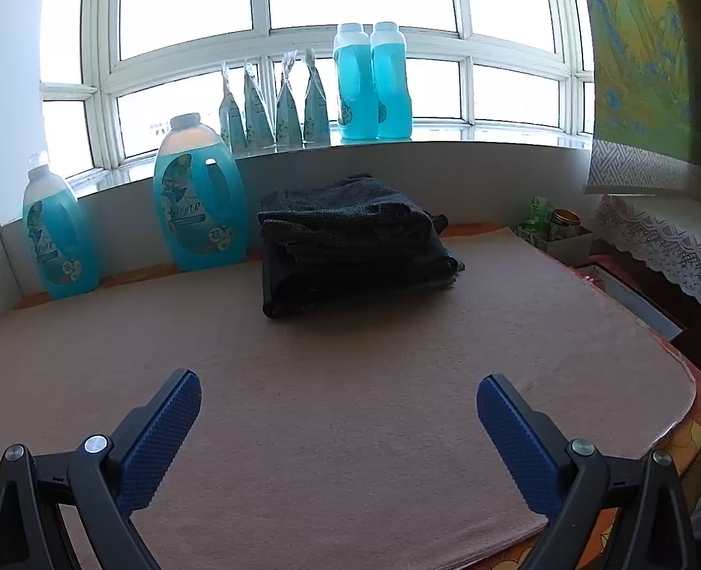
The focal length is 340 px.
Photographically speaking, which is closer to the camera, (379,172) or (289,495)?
(289,495)

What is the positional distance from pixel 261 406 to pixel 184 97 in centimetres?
132.7

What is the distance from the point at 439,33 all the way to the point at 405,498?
5.367 feet

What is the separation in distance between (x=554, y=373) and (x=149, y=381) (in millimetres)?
438

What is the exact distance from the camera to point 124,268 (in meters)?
0.598

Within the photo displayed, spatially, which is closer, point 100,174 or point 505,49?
point 100,174

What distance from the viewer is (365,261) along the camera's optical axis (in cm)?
39.1

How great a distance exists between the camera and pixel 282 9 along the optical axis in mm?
1001

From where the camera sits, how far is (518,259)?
537 mm

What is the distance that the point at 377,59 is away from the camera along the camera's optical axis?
59.8cm

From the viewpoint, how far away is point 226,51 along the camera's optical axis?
100.8 centimetres

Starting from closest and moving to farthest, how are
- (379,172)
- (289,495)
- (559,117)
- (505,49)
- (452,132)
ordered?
(289,495)
(379,172)
(452,132)
(505,49)
(559,117)

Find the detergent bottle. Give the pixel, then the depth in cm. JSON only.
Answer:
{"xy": [200, 208], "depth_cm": 51.9}

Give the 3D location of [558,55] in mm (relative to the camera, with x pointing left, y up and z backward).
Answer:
(-1152, 1232, -1236)

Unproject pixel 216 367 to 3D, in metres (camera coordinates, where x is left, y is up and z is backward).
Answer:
(0.146, -0.091, -0.339)

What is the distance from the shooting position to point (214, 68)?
1.043 m

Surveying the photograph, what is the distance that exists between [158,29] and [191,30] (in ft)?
0.500

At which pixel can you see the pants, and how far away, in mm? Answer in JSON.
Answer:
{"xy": [354, 246], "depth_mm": 379}

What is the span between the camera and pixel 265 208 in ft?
1.630
